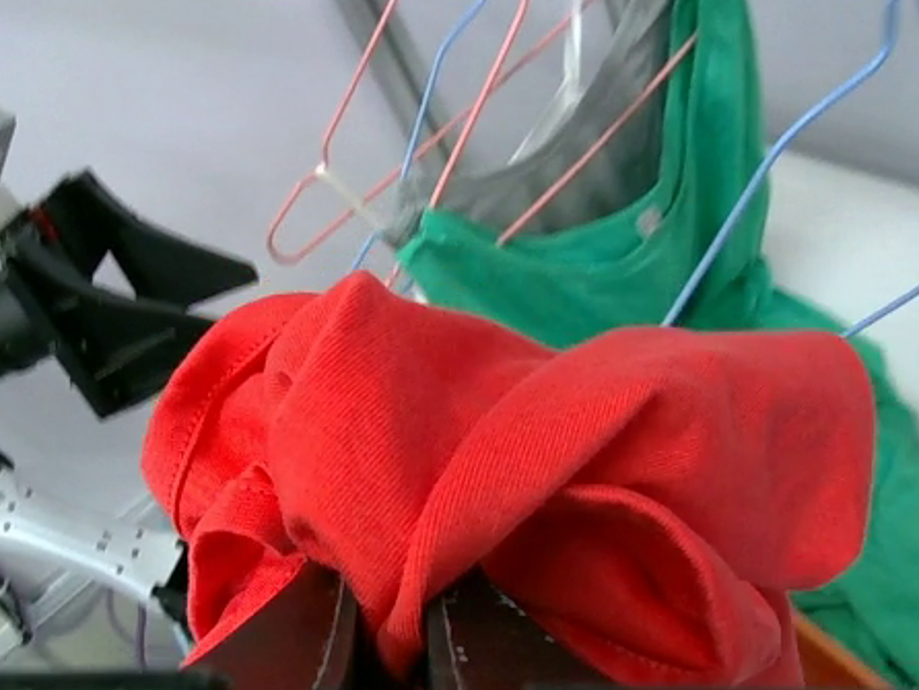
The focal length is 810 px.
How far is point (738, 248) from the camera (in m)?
0.675
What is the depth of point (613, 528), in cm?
11.5
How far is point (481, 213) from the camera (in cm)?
53.4
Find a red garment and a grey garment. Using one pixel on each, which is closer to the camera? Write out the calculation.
Red garment: at (645, 480), depth ≈ 11.3 cm
Grey garment: at (619, 176), depth ≈ 57.6 cm
Comparison: 11.3 < 57.6
Answer: red garment
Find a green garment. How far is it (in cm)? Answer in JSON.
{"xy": [577, 283], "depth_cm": 56.3}
